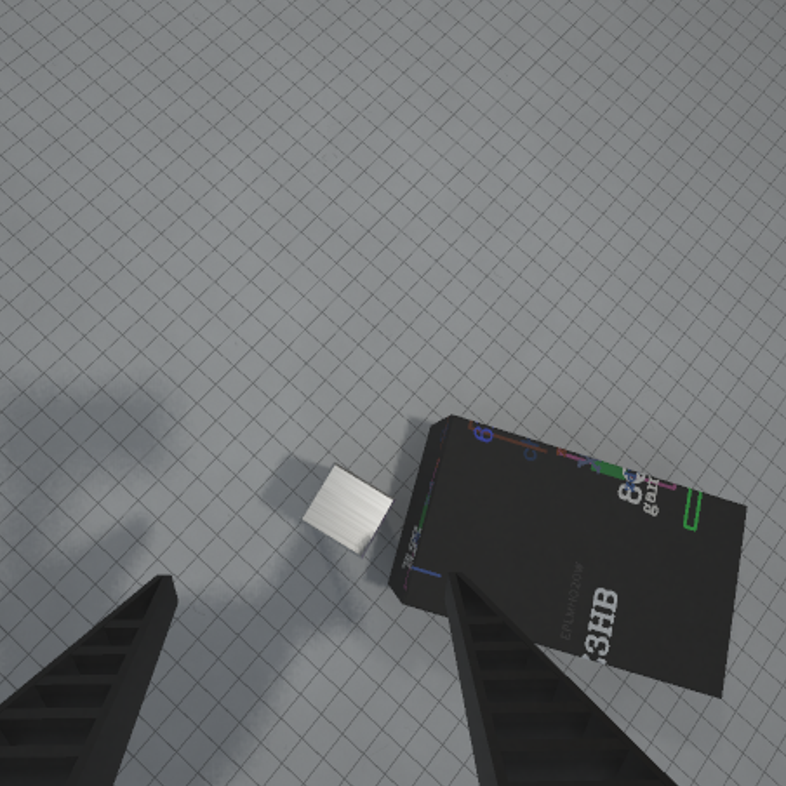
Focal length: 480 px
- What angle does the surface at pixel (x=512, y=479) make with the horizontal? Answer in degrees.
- Approx. 0 degrees
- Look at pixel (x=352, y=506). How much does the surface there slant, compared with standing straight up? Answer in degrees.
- Approx. 90 degrees
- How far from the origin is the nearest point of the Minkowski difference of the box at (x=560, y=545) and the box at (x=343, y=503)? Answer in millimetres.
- Approx. 15 millimetres
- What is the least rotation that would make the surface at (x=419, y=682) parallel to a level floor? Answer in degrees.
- Approx. 0 degrees
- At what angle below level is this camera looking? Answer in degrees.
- Approx. 76 degrees
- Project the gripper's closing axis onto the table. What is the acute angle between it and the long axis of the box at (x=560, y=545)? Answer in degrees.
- Approx. 17 degrees
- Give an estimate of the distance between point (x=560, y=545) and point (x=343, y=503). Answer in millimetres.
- Approx. 85 millimetres
